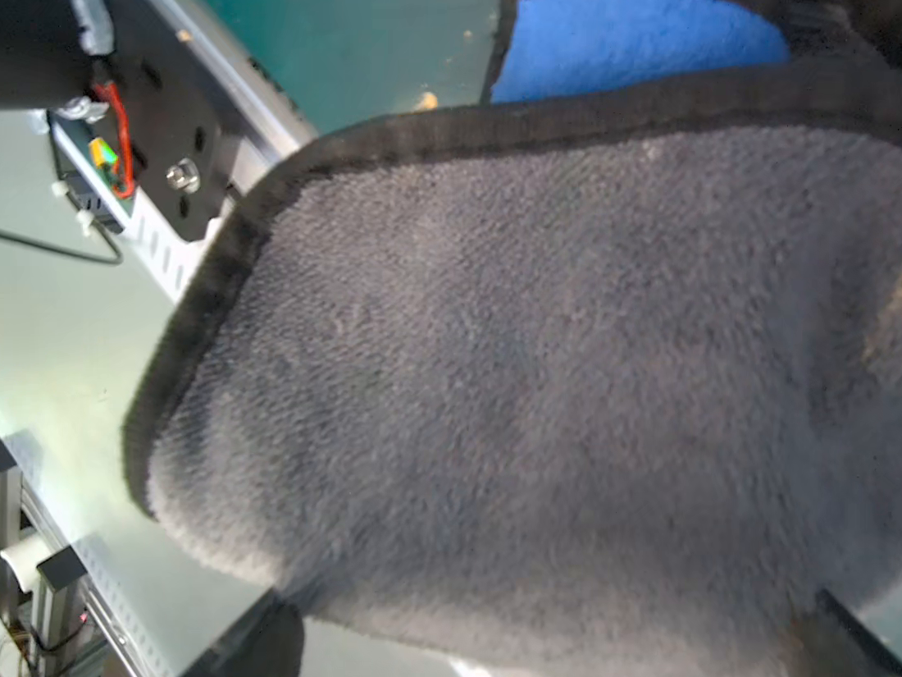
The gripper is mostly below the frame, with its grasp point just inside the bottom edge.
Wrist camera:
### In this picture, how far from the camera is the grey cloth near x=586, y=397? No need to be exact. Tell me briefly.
It's about 4 in away.

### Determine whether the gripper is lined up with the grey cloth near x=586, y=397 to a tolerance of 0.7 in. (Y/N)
N

